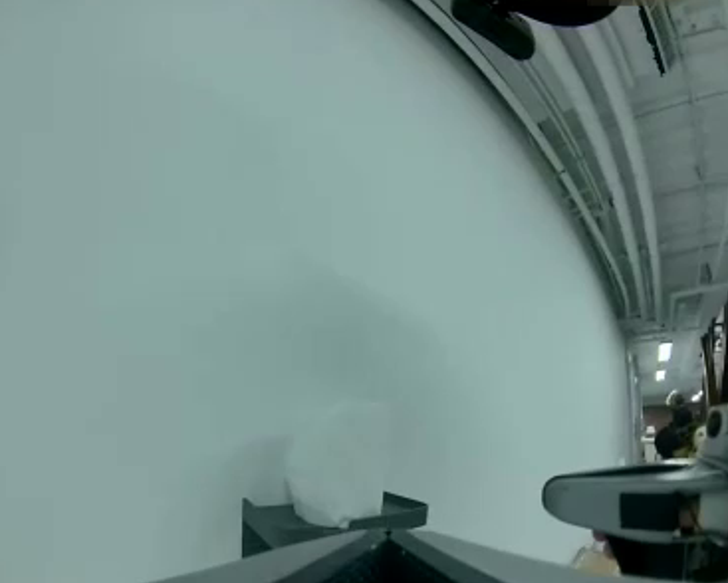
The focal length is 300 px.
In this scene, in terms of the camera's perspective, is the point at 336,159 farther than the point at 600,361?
No

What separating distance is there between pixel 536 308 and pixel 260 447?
894 millimetres

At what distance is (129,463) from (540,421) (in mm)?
892

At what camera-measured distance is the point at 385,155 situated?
1.814 feet

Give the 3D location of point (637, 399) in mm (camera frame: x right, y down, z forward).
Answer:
(3669, 1212, 2946)

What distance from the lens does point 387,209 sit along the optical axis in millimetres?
505

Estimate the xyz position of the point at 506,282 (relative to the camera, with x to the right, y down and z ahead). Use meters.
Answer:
(0.369, -0.035, 0.749)

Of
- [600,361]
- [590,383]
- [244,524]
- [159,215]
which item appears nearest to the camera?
[244,524]

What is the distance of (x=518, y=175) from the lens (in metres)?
1.156

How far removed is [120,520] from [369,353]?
322 millimetres

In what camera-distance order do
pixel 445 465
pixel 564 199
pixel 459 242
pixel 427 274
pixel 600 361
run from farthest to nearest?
pixel 564 199 > pixel 600 361 > pixel 459 242 > pixel 427 274 > pixel 445 465

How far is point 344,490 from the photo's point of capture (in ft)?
0.683

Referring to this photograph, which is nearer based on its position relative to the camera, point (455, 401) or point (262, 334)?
point (262, 334)

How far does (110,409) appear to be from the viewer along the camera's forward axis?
19.1 centimetres

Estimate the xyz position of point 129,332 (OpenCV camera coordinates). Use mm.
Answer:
(-201, 24, 223)

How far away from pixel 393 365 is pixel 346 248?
17.3cm

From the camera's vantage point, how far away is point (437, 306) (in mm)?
512

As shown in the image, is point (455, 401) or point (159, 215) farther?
point (455, 401)

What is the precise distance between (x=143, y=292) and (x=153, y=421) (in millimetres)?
114

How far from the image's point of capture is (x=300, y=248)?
36.7 centimetres

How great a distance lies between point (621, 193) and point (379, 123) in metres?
1.731

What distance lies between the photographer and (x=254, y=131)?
381mm

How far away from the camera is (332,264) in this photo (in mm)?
390
